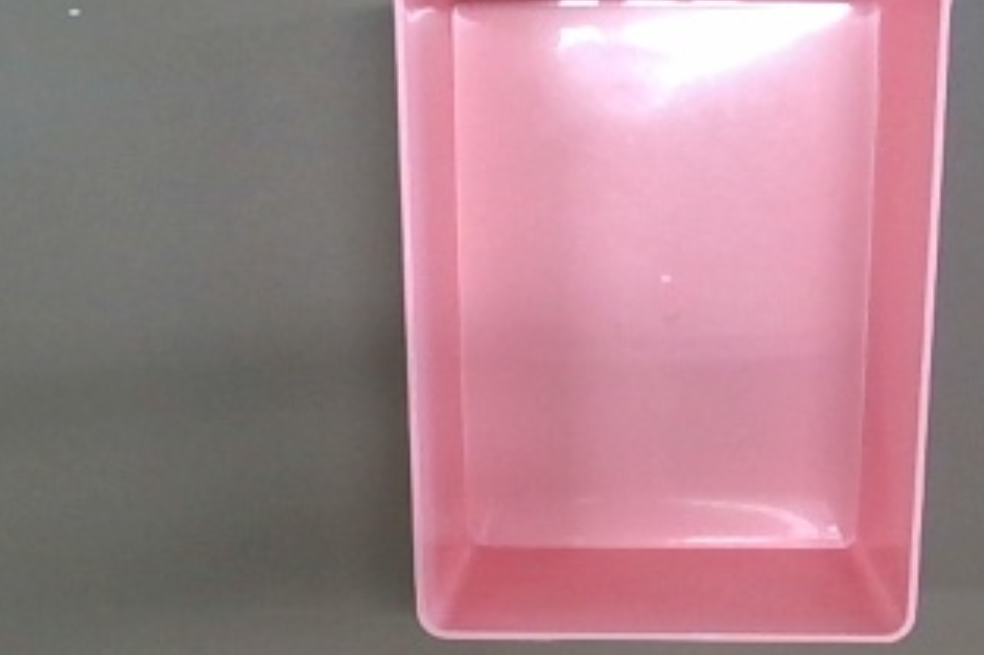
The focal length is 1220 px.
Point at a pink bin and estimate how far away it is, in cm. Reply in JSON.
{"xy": [672, 151], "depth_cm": 63.4}
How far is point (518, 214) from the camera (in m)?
0.645
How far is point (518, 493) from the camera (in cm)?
67.9
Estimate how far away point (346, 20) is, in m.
0.624
